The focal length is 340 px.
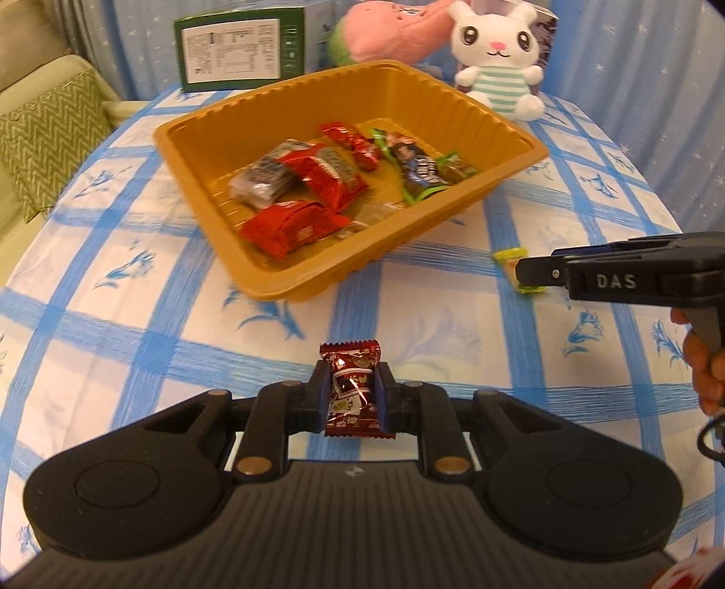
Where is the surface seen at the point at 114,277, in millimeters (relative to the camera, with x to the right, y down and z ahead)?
(-187, -7, 216)

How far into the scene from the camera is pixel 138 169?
0.295 meters

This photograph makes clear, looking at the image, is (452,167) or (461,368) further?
(452,167)

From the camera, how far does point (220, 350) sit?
0.192m

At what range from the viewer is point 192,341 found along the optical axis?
19.3 centimetres

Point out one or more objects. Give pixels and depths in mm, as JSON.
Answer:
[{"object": "dark red candy", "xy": [354, 394], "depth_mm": 145}, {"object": "orange tray", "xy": [290, 281], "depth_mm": 146}]

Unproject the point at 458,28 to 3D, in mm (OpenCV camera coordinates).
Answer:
(141, -348, 340)

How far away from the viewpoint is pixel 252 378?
18.3 centimetres

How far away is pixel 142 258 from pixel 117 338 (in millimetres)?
70

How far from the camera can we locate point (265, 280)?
14.6cm

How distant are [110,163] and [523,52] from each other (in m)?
0.530

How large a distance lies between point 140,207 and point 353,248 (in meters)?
0.227

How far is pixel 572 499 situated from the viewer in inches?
1.68

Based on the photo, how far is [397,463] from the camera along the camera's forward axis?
6.1 centimetres

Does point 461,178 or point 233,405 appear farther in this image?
point 461,178

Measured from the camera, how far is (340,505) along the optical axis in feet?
0.164

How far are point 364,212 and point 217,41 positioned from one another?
369mm

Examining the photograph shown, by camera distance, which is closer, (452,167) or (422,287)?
(422,287)
